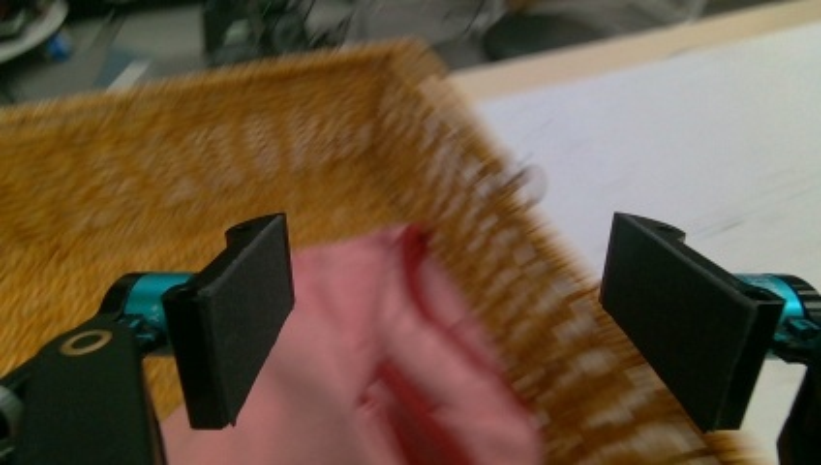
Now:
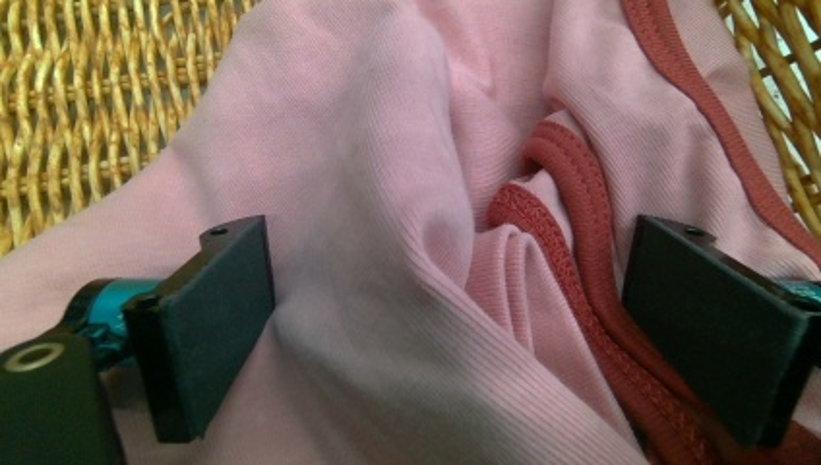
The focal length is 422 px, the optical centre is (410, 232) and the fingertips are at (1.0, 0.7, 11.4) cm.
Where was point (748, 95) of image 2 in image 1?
[476, 330]
